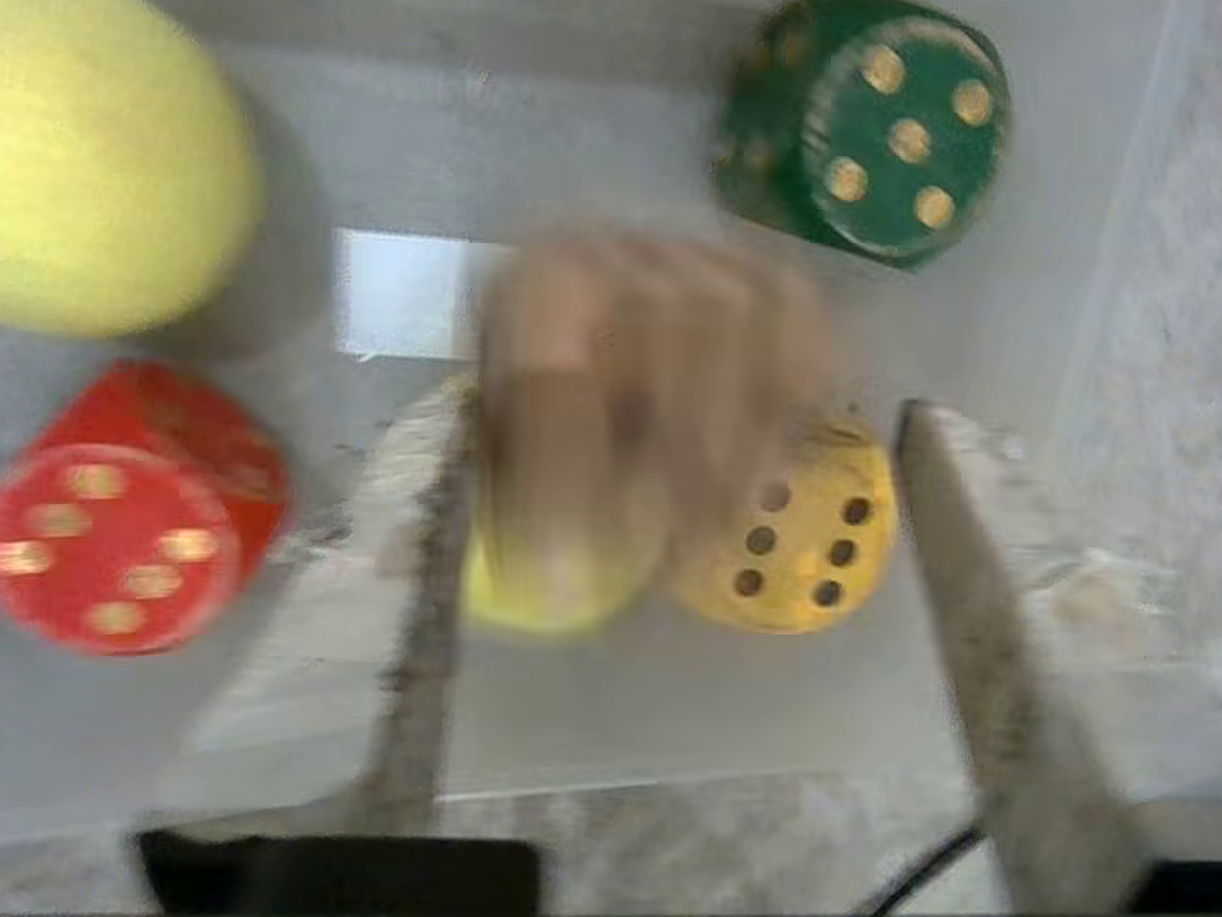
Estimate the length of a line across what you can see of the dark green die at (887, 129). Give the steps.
Actual size ≈ 7.0 cm
Edge pixels: (729, 79), (999, 165)
Apparent size = sqrt((999 - 729)^2 + (165 - 79)^2) = 283 px
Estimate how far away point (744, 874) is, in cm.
34.0
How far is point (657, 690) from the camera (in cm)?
30.0
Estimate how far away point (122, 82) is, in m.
0.156
